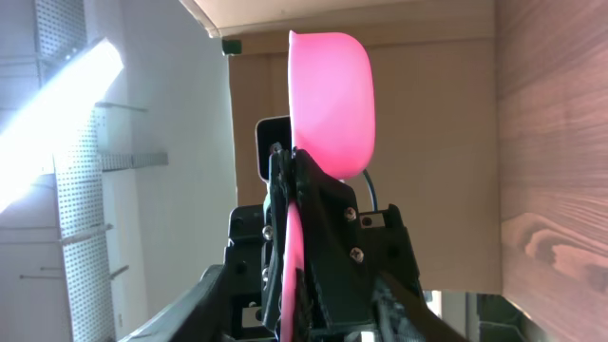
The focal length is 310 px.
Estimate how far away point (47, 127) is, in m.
1.344
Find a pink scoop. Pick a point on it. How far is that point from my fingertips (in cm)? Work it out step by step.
Where the fingertips would meet: at (300, 283), depth ≈ 9.5 cm
Pink scoop: at (330, 69), depth ≈ 12.7 cm
Ahead = object depth − fingertip depth = 12.7 − 9.5 = 3.2 cm
Right of the fingertips ≈ 1.2 cm
Down from the fingertips ≈ -7.6 cm
Distance = √(ahead² + right² + down²) = √(3.2² + 1.2² + (-7.6)²) = 8.3 cm
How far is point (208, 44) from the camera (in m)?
2.126
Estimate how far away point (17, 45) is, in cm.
147.0
